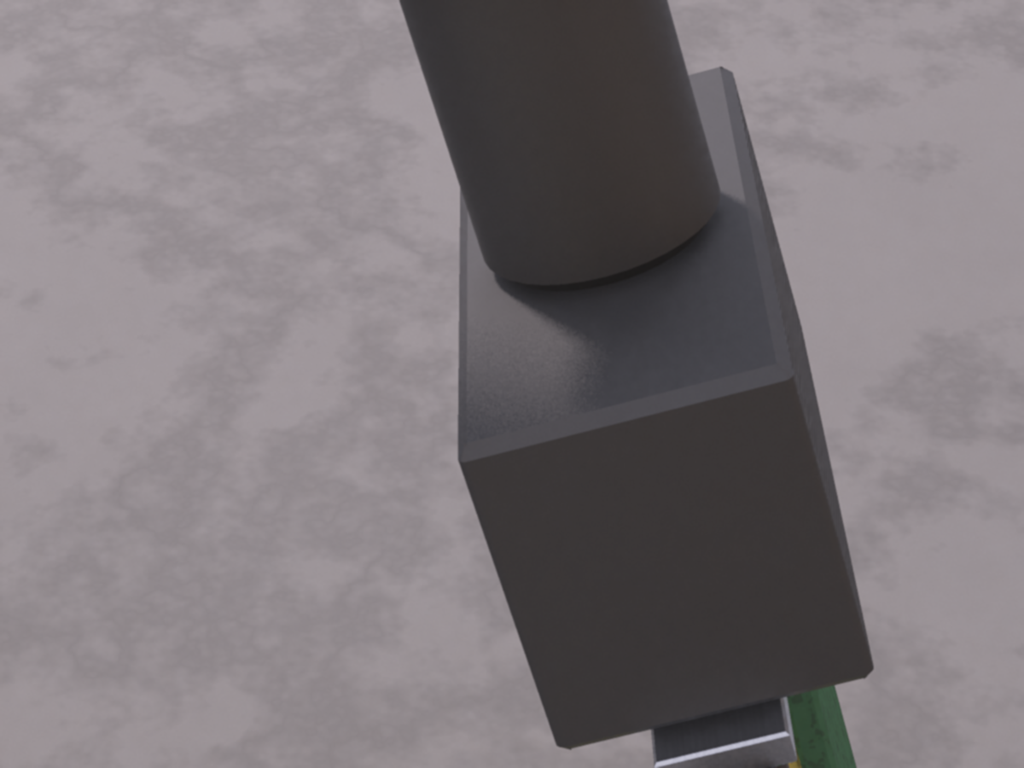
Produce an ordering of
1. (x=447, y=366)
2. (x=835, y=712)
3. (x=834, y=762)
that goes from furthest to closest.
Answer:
(x=447, y=366) → (x=835, y=712) → (x=834, y=762)

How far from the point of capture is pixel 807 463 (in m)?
0.44

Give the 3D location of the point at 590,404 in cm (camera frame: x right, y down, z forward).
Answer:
(1.2, 0.3, 43.6)

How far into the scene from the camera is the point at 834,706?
551 mm

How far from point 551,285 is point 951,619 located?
307 millimetres

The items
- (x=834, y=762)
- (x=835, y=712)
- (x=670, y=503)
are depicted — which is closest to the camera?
(x=670, y=503)

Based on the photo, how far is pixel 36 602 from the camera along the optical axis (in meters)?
0.75

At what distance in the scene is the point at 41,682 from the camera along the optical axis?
724 mm

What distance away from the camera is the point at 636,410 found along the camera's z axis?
433 mm

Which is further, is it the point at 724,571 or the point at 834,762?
the point at 834,762

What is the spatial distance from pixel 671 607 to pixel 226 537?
1.091 ft

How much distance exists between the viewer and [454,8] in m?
0.45

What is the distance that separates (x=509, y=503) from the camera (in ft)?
1.44

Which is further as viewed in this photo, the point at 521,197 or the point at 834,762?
the point at 834,762

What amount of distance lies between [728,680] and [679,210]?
2.96 inches

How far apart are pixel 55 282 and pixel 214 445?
8.9 cm

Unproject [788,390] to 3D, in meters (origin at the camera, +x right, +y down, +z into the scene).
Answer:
(0.041, 0.001, 0.431)

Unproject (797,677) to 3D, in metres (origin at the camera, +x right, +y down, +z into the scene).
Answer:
(0.045, 0.046, 0.455)

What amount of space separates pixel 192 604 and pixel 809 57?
31.4 centimetres

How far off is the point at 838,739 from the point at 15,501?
31.0cm

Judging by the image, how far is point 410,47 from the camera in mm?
948

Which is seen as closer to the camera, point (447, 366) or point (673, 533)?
point (673, 533)

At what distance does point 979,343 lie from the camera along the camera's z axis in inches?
32.77
